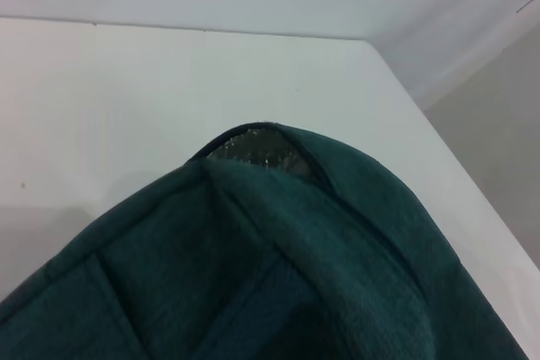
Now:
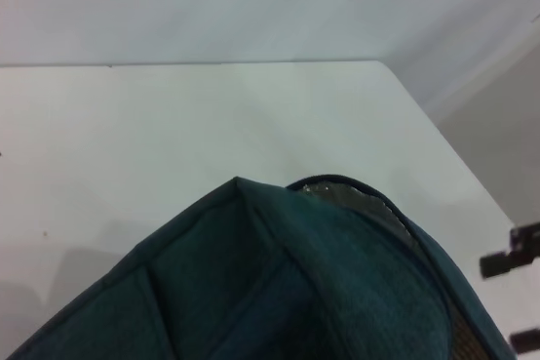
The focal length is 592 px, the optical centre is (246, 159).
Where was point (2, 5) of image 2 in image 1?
out of view
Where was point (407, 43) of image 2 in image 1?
[395, 24]
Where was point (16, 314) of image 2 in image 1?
out of view
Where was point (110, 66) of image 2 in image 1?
[94, 25]
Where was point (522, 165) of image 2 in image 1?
[503, 156]
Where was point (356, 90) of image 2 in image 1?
[342, 68]
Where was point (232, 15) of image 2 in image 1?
out of view
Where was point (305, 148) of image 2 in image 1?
[289, 121]
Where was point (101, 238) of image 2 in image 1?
[79, 193]
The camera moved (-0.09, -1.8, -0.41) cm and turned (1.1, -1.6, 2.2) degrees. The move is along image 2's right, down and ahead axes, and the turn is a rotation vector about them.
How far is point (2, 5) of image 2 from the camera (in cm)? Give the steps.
Match in image 1: out of view, so can't triangulate
Depth by eye ≈ 35.8 cm
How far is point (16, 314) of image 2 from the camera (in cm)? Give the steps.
Match in image 1: out of view, so can't triangulate
Depth by eye ≈ 31.5 cm
